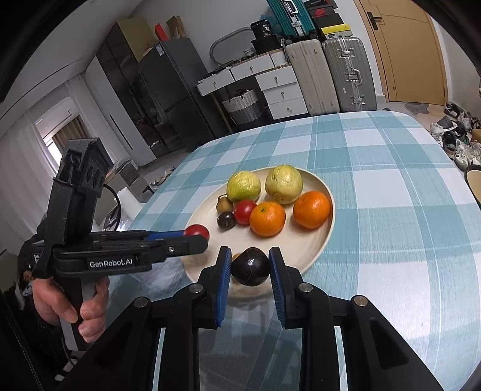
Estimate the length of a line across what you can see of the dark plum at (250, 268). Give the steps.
Actual size ≈ 2.6 cm
Opposite edges: (237, 281), (266, 255)
Size in pixels = √((266 - 237)² + (281 - 255)²) = 39 px
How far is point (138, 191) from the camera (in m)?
1.564
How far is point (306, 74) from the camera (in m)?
1.171
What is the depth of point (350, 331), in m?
0.055
